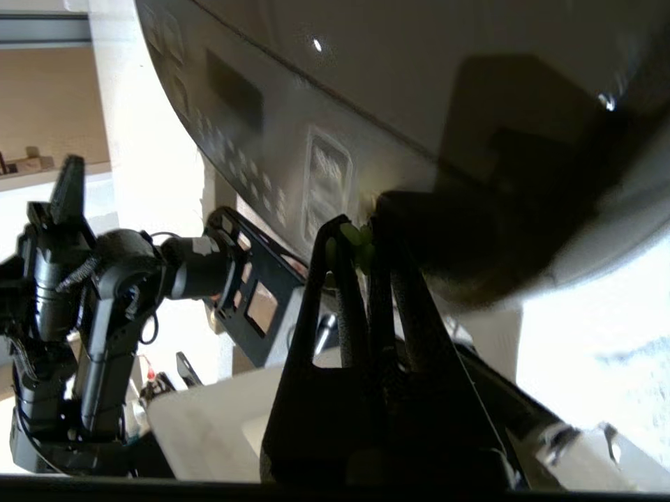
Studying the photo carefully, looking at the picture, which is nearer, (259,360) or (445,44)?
(445,44)

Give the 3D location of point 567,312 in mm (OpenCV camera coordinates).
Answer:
(146, 39, 290)

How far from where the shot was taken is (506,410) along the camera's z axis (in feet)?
1.465

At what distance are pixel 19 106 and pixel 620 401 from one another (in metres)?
2.711

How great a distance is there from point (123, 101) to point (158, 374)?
78.7 cm

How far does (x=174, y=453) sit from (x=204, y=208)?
0.511 meters

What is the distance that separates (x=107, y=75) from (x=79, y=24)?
0.133 m

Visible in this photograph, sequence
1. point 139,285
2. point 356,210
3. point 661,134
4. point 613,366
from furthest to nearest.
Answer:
point 139,285, point 613,366, point 356,210, point 661,134

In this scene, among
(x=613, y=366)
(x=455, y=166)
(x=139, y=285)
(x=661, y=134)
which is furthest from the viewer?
(x=139, y=285)

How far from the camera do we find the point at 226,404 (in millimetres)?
308

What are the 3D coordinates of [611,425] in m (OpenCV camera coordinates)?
(0.175, 0.111, 0.293)

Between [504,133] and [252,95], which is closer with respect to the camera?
[504,133]

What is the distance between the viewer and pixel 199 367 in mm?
1010

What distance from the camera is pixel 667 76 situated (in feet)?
0.217

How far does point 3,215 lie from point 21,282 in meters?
2.439

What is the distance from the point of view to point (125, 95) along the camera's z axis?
35.28 inches

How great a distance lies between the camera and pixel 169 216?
883 millimetres

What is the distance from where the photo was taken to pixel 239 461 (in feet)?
0.897

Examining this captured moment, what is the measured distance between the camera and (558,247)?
0.091 meters

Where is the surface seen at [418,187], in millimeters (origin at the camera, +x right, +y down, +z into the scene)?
(19, -15, 104)

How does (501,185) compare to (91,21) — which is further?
(91,21)

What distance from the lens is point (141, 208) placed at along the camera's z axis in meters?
1.036

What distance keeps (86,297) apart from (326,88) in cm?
48.2
